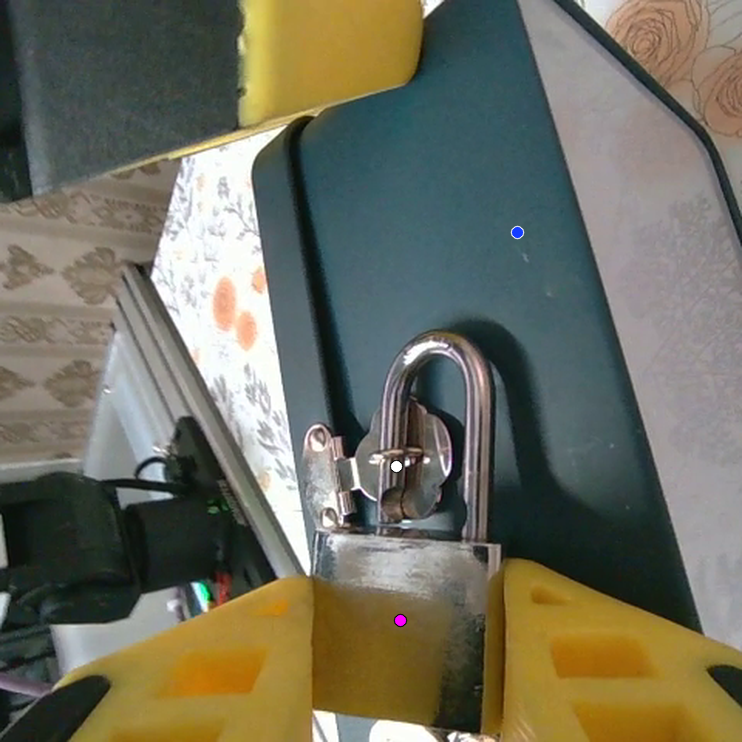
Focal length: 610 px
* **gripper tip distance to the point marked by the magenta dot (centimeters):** 1
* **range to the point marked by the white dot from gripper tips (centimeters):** 2
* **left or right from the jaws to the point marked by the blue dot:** right
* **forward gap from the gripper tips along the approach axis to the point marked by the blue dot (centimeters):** 3
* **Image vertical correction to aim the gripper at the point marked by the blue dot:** up
